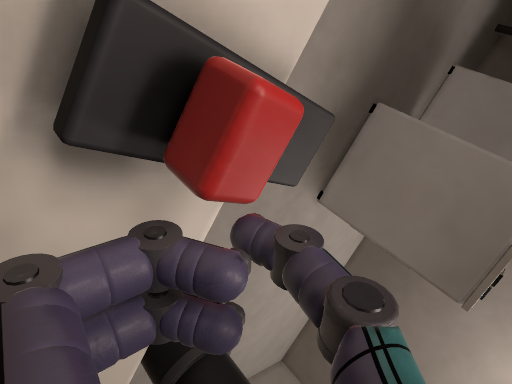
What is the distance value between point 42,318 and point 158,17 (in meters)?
0.089

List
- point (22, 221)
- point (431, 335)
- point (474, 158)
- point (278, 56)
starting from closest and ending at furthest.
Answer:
point (22, 221)
point (278, 56)
point (474, 158)
point (431, 335)

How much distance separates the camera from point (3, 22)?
0.318 feet

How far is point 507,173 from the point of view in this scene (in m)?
1.576

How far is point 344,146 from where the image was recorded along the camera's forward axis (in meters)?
2.038

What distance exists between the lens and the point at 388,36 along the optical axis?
1713mm

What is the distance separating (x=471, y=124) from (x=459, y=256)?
117.1cm

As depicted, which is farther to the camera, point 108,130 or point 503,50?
point 503,50

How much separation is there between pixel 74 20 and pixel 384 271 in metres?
3.424

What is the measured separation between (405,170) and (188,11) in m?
1.912

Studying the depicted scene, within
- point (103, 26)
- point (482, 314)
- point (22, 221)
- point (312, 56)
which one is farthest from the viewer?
point (482, 314)

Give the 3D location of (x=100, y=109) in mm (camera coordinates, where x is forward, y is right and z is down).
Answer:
(105, -48, -25)

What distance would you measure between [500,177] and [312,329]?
2.560 metres

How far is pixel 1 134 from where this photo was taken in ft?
0.366

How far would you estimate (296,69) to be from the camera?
1.394m

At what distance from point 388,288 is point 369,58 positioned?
2.230 meters

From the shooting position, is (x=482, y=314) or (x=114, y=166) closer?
(x=114, y=166)

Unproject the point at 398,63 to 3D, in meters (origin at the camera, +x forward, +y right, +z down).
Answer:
(1.930, 0.807, -0.728)

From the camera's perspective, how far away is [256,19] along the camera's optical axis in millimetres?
153

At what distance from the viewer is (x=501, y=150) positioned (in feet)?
7.397

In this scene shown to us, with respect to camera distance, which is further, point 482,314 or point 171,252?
point 482,314

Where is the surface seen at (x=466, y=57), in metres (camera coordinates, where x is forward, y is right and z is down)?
(2.573, 1.589, -1.015)

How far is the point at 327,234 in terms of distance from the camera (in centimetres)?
264.0
